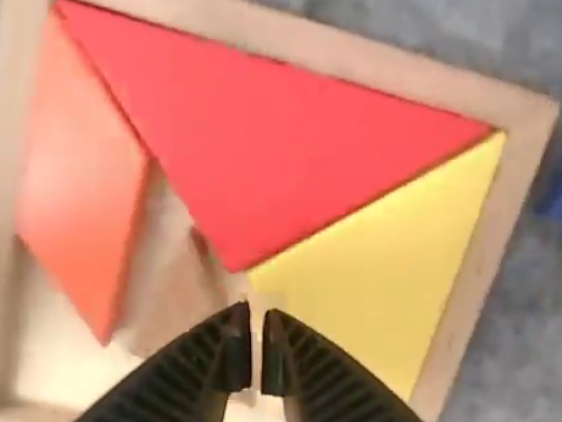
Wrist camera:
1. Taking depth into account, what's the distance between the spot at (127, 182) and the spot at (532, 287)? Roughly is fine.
4 inches
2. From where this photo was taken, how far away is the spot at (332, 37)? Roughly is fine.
5 inches
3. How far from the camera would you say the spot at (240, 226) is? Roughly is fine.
5 inches
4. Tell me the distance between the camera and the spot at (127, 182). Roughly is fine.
5 inches
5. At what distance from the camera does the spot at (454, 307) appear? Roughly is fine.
5 inches
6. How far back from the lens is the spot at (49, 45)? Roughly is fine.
5 inches
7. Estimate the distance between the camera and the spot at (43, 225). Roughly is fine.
5 inches
